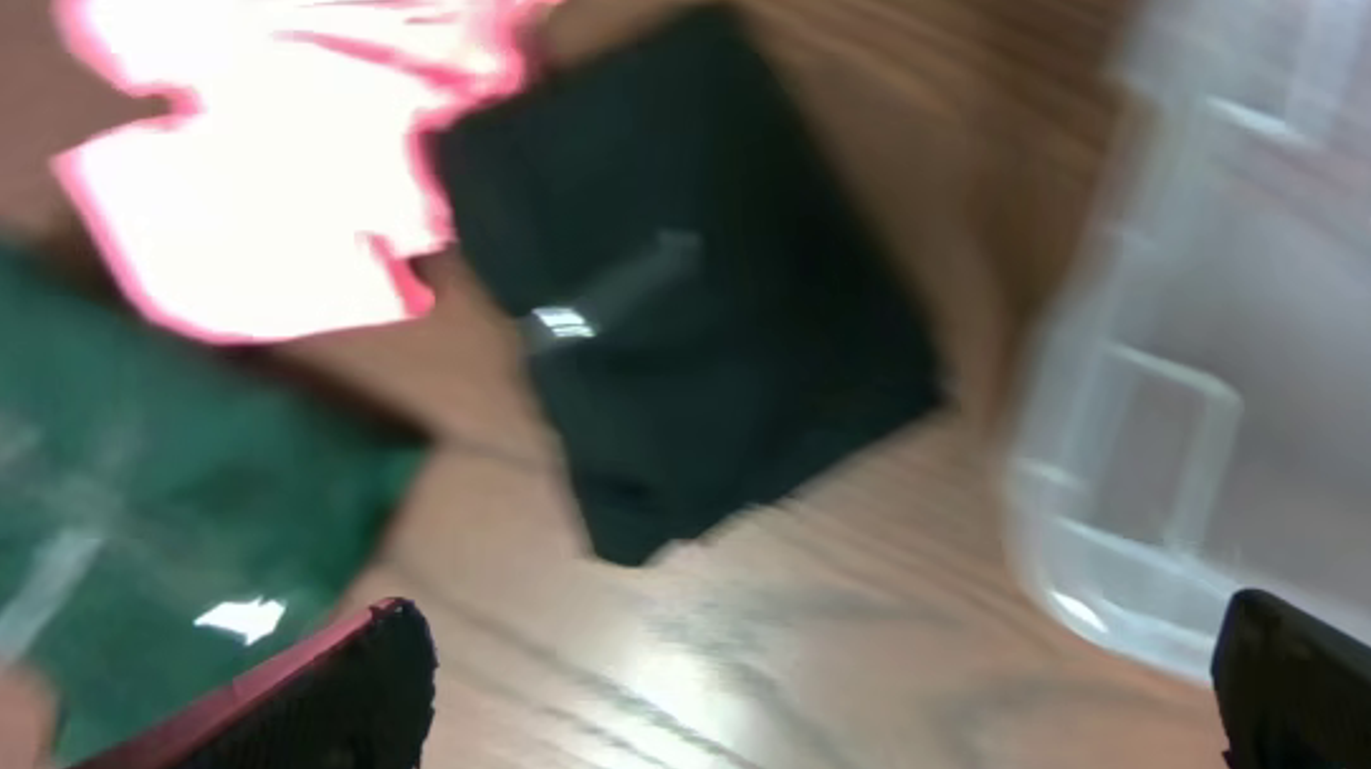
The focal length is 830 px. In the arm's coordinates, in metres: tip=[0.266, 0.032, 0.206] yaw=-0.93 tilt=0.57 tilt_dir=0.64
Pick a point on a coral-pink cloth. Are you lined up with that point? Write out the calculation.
Coral-pink cloth: at (312, 13)
Where the gripper would land: (800, 500)
Error right in the picture ≈ -0.172 m
Error up in the picture ≈ 0.168 m
Picture right, in the arm's axes = (cos(yaw), sin(yaw)) = (cos(-0.93), sin(-0.93)) = (0.598, -0.802)
Picture up, in the arm's axes = (-sin(yaw), cos(yaw)) = (0.802, 0.598)
Move = error right * picture right + error up * picture up = -0.172 * (0.598, -0.802) + 0.168 * (0.802, 0.598) = (0.032, 0.238) m
New position = tip + move = (0.266, 0.032) + (0.032, 0.238) = (0.298, 0.270) m
Distance to move = sqrt(0.032^2 + 0.238^2) = 0.240 m
Lined up (within 0.02 m)? 0.240 >= 0.02, so no
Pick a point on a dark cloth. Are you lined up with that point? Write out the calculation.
Dark cloth: at (734, 355)
Where the gripper would land: (800, 500)
Error right in the picture ≈ -0.022 m
Error up in the picture ≈ 0.050 m
Picture right, in the arm's axes = (cos(yaw), sin(yaw)) = (cos(-0.93), sin(-0.93)) = (0.598, -0.802)
Picture up, in the arm's axes = (-sin(yaw), cos(yaw)) = (0.802, 0.598)
Move = error right * picture right + error up * picture up = -0.022 * (0.598, -0.802) + 0.050 * (0.802, 0.598) = (0.027, 0.048) m
New position = tip + move = (0.266, 0.032) + (0.027, 0.048) = (0.293, 0.080) m
Distance to move = sqrt(0.027^2 + 0.048^2) = 0.055 m
Lined up (within 0.02 m)? 0.055 >= 0.02, so no
